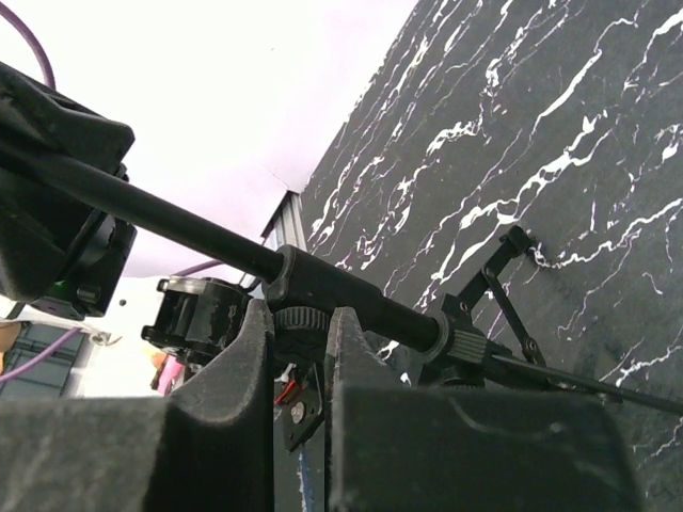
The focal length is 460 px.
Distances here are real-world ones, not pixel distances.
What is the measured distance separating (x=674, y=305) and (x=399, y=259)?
0.218 metres

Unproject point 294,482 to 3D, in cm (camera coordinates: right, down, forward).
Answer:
(-4.3, 20.2, 40.8)

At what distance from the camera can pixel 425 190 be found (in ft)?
1.318

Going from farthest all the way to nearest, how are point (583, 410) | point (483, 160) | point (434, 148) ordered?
point (434, 148), point (483, 160), point (583, 410)

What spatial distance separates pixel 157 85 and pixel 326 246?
31.1 centimetres

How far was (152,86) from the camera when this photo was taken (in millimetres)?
595

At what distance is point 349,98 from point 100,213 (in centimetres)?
51.1

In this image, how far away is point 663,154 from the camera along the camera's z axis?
228 millimetres

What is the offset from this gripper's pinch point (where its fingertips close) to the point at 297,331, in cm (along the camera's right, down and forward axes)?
(-0.3, 0.4, -0.8)

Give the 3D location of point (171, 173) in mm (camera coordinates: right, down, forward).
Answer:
(-247, -120, 667)

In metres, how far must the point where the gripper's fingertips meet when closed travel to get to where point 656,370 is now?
0.153

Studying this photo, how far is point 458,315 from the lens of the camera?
183mm

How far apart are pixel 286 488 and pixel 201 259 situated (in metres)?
0.425

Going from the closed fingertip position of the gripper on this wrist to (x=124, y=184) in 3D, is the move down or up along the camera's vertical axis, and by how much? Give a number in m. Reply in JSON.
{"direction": "up", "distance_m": 0.039}

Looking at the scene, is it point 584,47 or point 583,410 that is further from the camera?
point 584,47

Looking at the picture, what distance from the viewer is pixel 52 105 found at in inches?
4.31

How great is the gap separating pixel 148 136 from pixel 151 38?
12.6 cm

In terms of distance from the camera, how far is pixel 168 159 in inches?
25.72

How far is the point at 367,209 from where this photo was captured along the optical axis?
19.01 inches

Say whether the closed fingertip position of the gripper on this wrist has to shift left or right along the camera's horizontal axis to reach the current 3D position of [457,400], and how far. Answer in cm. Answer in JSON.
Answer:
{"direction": "right", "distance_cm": 1.9}

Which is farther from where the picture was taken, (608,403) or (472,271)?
(472,271)

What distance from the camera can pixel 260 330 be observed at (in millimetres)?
115

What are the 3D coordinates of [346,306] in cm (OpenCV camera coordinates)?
(0.2, 1.7, 15.3)

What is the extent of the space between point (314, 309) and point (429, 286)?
21.5cm

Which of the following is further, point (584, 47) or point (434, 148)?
point (434, 148)

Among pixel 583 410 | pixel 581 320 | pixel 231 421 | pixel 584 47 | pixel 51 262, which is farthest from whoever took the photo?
pixel 584 47

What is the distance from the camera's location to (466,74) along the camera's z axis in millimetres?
412
